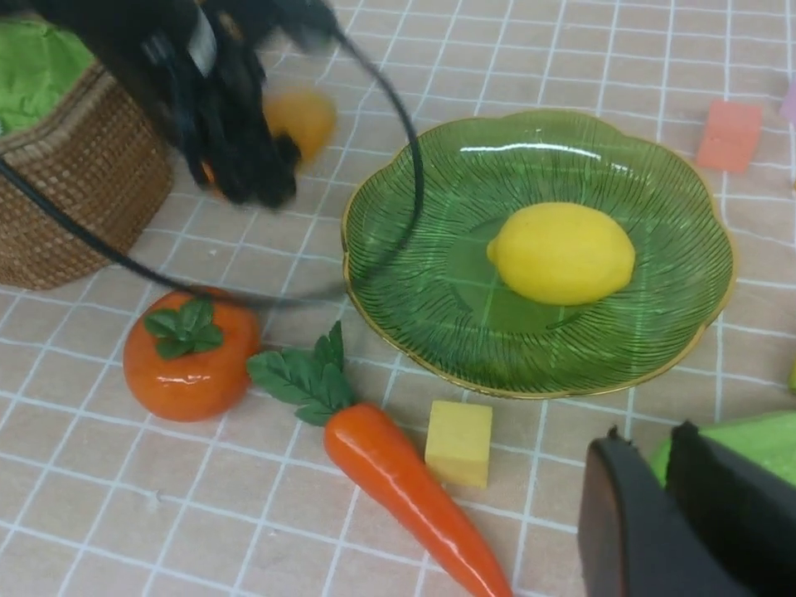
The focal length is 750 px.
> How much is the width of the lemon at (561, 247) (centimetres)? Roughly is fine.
Close to 6 centimetres.
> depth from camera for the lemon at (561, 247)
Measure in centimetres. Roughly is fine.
Somewhere near 45 centimetres.
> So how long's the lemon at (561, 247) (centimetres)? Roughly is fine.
Somewhere around 9 centimetres.
